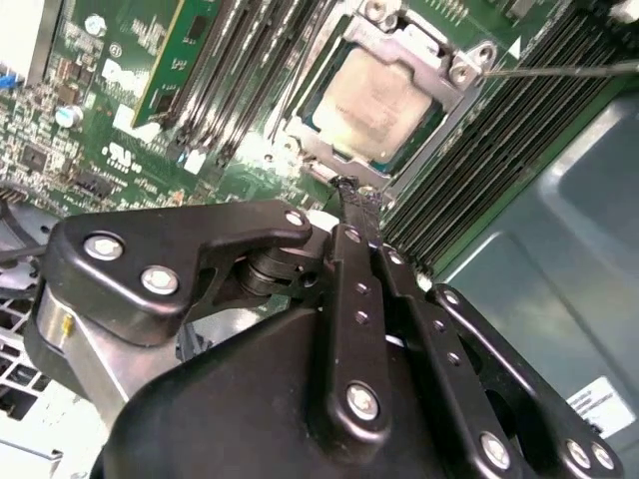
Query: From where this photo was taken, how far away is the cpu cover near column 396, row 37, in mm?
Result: 163
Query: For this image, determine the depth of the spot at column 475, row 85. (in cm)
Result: 17.6
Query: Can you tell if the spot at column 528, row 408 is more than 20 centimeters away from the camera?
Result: Nope.
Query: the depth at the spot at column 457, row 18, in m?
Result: 0.164
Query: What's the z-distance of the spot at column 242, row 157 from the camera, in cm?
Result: 19.8
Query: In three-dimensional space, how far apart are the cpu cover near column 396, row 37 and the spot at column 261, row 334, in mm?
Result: 141
